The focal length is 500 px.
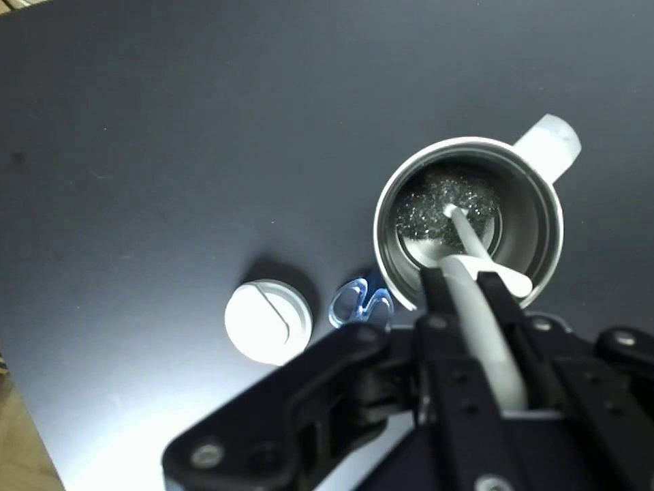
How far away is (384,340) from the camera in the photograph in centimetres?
11.9

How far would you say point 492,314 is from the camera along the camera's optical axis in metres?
0.14

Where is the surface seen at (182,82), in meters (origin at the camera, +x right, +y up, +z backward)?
(-0.127, 0.145, -0.460)

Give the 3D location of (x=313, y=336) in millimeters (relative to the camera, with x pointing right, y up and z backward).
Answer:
(-13, -93, -514)

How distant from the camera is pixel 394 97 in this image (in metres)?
0.43

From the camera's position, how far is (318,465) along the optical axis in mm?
102

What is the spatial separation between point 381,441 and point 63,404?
1.180ft

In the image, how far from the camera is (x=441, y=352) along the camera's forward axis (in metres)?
0.11

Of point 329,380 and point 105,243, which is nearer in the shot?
point 329,380

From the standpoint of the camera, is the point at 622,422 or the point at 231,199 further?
the point at 231,199

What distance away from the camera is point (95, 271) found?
0.53 m

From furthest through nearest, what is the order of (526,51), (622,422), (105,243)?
(105,243)
(526,51)
(622,422)

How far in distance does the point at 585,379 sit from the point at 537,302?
0.40 meters

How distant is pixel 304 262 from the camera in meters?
0.49

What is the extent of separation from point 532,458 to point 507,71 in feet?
1.29

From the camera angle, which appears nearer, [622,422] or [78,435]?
[622,422]

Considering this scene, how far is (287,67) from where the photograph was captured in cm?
44.0

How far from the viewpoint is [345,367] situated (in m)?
0.11

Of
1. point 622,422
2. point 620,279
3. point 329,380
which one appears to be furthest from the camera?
point 620,279

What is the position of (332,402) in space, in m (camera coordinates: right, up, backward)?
(0.001, -0.033, -0.104)

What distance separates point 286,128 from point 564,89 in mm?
242

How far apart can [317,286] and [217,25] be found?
25.0 centimetres

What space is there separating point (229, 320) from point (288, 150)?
0.18 meters
